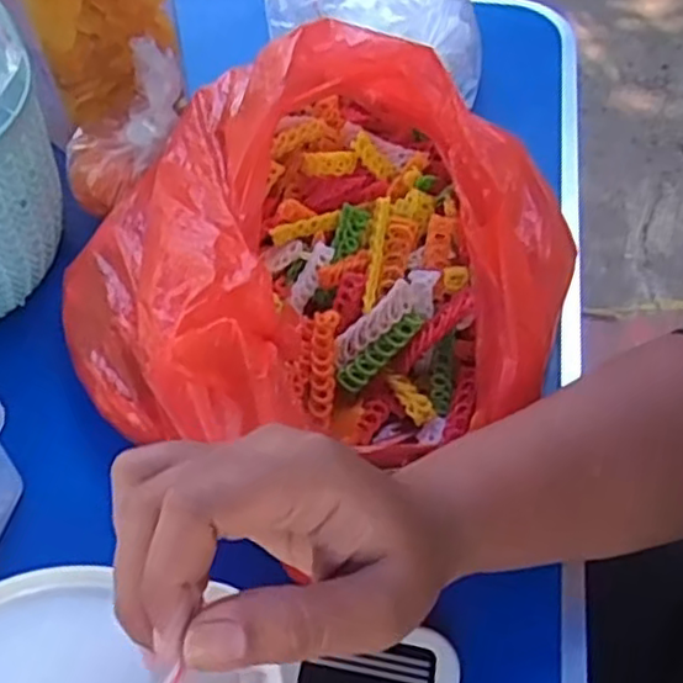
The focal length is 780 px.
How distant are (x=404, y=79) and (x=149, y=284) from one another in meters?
0.201

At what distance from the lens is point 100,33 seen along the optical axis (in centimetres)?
48.1

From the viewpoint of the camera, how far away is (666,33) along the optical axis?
1.651 m

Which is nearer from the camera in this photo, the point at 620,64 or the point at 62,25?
the point at 62,25

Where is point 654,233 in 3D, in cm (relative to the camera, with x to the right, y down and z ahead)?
(54.6, -18.9, 135.6)

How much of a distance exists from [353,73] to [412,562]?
30.9 cm

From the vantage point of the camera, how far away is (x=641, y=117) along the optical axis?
1527 millimetres

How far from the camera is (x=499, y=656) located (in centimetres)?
33.8

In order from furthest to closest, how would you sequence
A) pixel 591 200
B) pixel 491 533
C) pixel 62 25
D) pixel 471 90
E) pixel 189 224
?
pixel 591 200 → pixel 471 90 → pixel 62 25 → pixel 189 224 → pixel 491 533

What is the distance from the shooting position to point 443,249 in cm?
42.8

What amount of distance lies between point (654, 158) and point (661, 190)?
0.293 ft

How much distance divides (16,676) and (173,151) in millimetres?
280

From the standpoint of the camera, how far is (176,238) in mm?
381

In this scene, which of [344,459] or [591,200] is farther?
[591,200]

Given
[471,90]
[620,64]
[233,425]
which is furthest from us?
[620,64]

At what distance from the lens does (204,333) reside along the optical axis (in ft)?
1.113

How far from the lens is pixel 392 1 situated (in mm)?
585

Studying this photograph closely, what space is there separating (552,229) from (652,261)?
0.976 metres

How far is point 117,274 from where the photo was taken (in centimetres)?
42.9

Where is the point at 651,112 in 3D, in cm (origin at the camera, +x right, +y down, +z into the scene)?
(61.3, -45.2, 152.5)

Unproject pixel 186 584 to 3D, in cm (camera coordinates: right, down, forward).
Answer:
(-4.2, 6.6, 21.4)

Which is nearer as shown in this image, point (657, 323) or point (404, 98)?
point (404, 98)

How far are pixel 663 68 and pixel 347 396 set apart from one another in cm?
144.7
